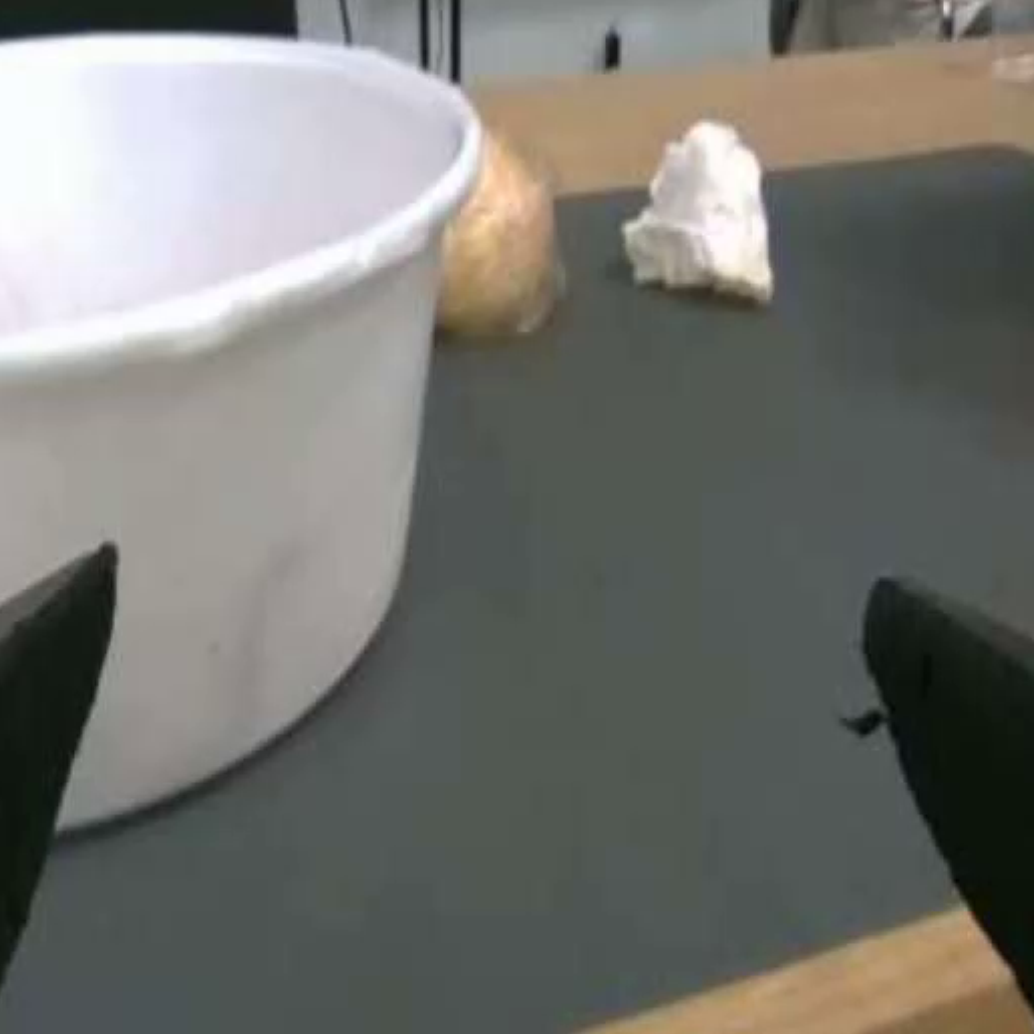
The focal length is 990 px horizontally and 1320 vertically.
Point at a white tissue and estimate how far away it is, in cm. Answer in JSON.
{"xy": [697, 236], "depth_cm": 41.2}
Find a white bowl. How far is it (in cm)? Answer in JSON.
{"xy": [167, 240], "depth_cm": 31.9}
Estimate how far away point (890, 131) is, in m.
0.63
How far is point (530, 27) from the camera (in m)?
3.10
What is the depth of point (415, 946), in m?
0.19
